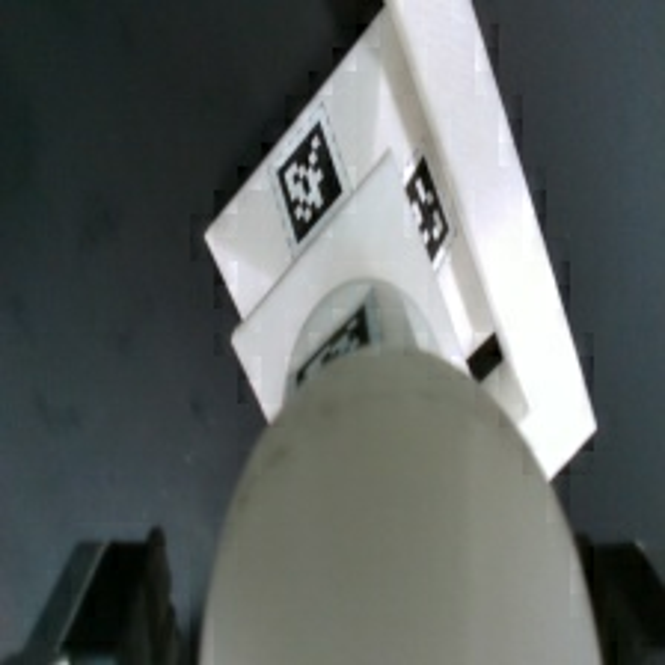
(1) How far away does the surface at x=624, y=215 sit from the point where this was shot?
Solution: Looks like 19.9 cm.
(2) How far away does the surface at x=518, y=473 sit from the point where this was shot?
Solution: Looks like 7.1 cm.
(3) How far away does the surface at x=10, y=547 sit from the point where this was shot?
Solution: Looks like 22.4 cm.
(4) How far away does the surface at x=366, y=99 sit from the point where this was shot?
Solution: Looks like 18.1 cm.
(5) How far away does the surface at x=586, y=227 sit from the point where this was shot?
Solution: Looks like 20.0 cm.
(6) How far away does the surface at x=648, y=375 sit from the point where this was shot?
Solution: Looks like 21.4 cm.
